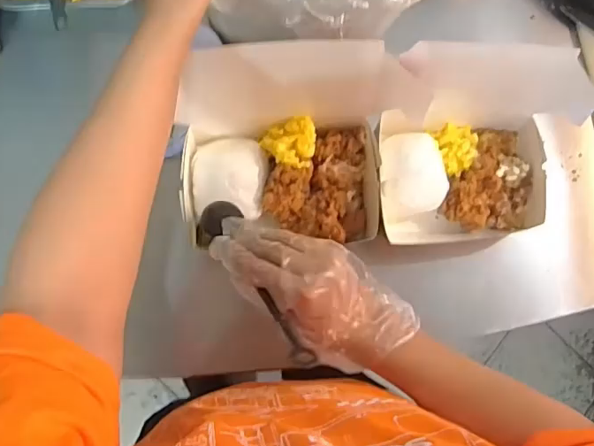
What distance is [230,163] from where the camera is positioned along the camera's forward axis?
51.8 centimetres

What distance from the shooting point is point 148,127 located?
0.332 metres

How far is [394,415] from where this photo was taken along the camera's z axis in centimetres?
34.2

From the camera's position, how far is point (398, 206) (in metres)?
0.542

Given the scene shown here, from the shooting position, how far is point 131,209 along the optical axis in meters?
0.328

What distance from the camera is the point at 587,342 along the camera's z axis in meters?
1.400

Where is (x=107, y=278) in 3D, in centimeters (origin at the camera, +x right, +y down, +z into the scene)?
(-11.3, 3.5, 31.4)

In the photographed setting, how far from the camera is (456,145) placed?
565mm

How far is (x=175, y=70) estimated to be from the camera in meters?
0.340

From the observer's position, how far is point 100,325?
12.19 inches
